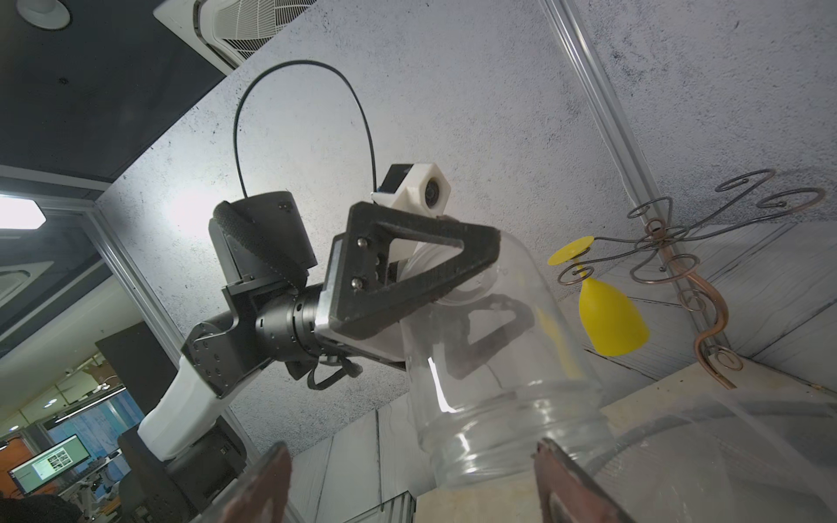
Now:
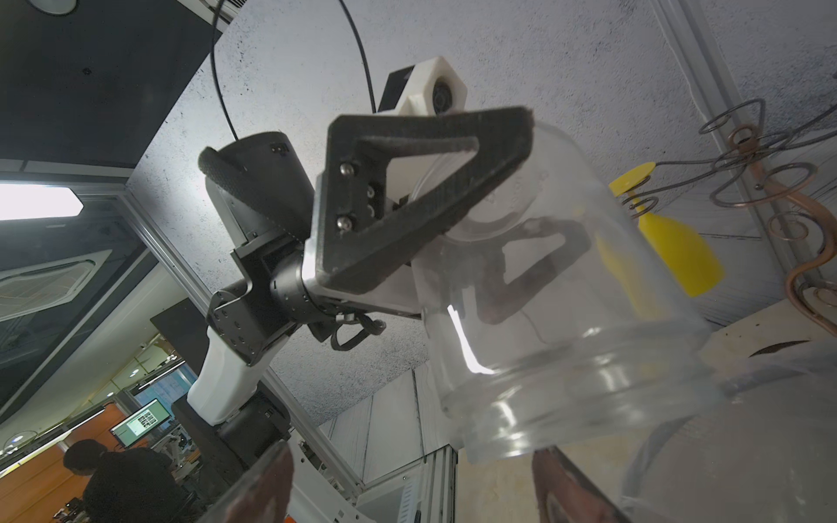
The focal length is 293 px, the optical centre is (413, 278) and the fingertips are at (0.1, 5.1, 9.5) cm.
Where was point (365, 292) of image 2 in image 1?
[363, 339]
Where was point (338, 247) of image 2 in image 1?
[352, 301]
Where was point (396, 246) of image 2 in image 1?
[397, 307]
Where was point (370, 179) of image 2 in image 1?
[378, 252]
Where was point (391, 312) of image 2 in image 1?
[373, 357]
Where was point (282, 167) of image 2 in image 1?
[286, 222]
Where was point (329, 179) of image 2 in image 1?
[347, 248]
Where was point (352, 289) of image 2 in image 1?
[354, 335]
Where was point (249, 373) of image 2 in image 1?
[216, 405]
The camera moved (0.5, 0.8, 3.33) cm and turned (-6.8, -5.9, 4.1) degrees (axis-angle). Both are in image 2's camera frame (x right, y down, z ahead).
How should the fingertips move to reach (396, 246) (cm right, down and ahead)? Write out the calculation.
In image 1: (397, 307)
Lens distortion: small, but non-square pixels can throw off triangulation
Estimated depth ≈ 9.2 cm
Right of the camera = (x − centre x) × depth ÷ focal length = (396 − 413) × 9.2 ÷ 293 = -0.5 cm
Down from the camera = (y − centre y) × depth ÷ focal length = (246 − 278) × 9.2 ÷ 293 = -1.0 cm
Offset = (right, down, depth) − fingertips = (-0.5, -1.0, 9.2) − (0.1, 5.1, 9.5) = (-0.6, -6.1, -0.3) cm
Between the fingers? no
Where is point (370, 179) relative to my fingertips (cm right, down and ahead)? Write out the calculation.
In image 1: (378, 252)
Lens distortion: small, but non-square pixels can throw off triangulation
Estimated depth ≈ 10.8 cm
Right of the camera ≈ -1.6 cm
Down from the camera ≈ -3.4 cm
Offset = (right, down, depth) − fingertips = (-1.6, -3.4, 10.8) − (0.1, 5.1, 9.5) = (-1.7, -8.5, 1.3) cm
Between the fingers? no
